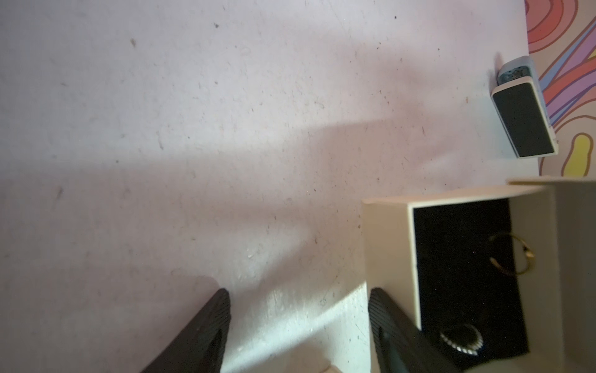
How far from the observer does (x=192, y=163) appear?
9.1 centimetres

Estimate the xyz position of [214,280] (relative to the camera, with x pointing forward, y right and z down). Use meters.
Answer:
(0.095, -0.039, 0.041)

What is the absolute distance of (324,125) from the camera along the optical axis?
0.421 ft

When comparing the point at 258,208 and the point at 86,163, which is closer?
the point at 86,163

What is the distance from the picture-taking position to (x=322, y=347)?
12.6 cm

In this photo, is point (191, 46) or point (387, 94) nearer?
point (191, 46)

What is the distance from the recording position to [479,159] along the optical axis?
258mm

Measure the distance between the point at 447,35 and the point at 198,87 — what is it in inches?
10.34

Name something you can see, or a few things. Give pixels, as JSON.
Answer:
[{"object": "thin band", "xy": [530, 255]}]

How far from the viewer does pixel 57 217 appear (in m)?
0.07

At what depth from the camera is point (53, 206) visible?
2.72 inches

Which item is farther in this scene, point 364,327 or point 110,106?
point 364,327

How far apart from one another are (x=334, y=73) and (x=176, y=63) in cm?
9.0

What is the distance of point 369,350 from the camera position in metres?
0.15

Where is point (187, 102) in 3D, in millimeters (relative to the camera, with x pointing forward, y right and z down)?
(90, -48, -33)

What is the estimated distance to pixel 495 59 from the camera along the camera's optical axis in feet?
0.98

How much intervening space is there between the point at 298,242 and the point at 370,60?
0.435 feet
